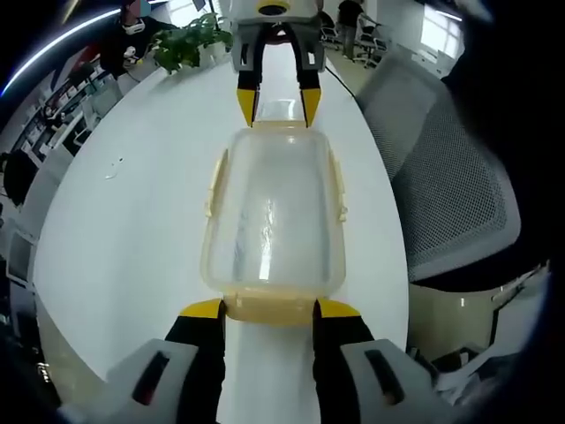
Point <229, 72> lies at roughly 51.5 centimetres from the camera.
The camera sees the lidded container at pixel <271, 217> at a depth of 18.3 centimetres.
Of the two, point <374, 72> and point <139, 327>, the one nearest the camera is point <139, 327>.
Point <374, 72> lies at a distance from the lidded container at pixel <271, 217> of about 43.8 centimetres.
